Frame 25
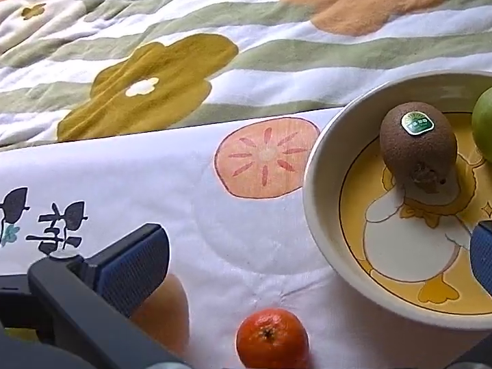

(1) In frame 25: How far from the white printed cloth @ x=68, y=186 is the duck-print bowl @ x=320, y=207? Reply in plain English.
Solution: It comes to 22 cm.
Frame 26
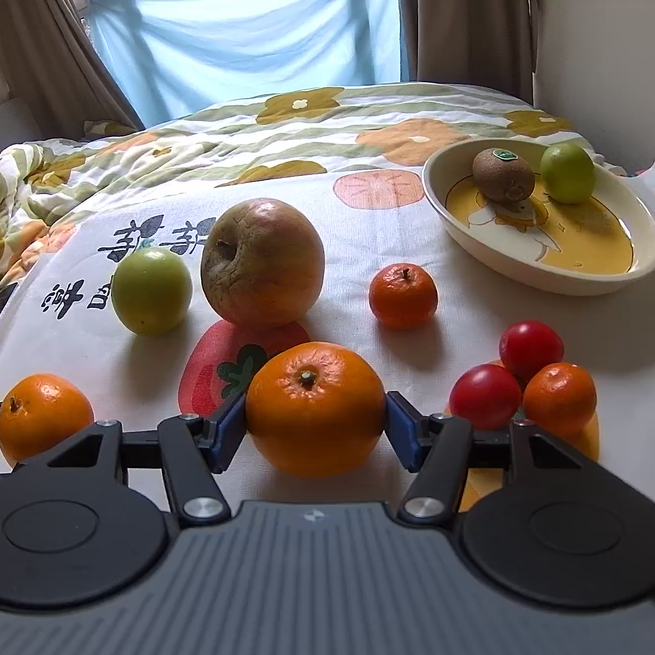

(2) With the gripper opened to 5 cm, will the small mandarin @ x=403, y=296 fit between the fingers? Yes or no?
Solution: Yes
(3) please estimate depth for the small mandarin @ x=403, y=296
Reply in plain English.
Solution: 19 cm or so.
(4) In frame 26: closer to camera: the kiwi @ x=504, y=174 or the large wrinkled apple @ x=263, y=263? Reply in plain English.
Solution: the large wrinkled apple
